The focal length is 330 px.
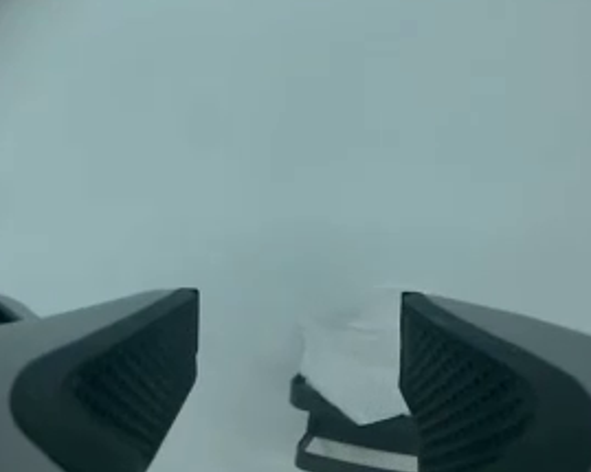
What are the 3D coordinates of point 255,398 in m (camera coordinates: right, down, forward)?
(-0.050, 0.211, 0.430)

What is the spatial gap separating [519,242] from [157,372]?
383mm

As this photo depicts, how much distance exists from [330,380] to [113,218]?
1.490 ft

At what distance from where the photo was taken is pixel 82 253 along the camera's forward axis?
0.571m

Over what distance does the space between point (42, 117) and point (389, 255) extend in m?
0.879

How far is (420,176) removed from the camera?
38.5 centimetres

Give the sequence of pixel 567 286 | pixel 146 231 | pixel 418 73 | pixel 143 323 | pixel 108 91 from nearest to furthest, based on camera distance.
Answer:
pixel 143 323, pixel 567 286, pixel 418 73, pixel 146 231, pixel 108 91

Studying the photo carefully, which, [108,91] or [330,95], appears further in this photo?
[108,91]

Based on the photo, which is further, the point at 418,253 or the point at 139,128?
the point at 139,128

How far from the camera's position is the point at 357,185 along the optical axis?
41.2cm

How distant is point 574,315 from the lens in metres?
0.311

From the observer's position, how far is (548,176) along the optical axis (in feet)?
1.082

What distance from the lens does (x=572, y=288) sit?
31.4 centimetres

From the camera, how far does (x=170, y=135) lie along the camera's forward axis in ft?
1.725

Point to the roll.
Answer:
(357, 354)

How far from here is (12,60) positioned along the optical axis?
34.04 inches

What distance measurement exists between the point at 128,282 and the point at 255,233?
0.793 ft

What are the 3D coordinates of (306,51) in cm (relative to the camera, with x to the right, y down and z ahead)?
(1.7, -28.0, 45.4)
